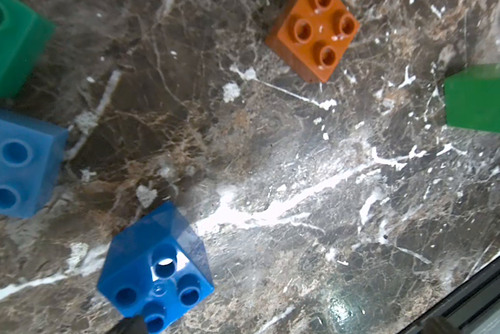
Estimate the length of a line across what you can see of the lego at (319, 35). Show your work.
Real size: about 3.3 cm
Endpoints: (287, 5), (341, 56)
Apparent size = sqrt((341 - 287)^2 + (56 - 5)^2) = 74 px
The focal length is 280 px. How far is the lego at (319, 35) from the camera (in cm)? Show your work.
Distance from the camera = focal length * real size / apparent size = 280 * 3.3 / 74 = 12.5 cm
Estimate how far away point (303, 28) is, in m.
0.13
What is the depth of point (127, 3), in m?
0.12
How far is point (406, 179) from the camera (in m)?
0.20
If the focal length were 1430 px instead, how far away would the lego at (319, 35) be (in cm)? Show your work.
Distance from the camera = focal length * real size / apparent size = 1430 * 3.3 / 74 = 63.8 cm
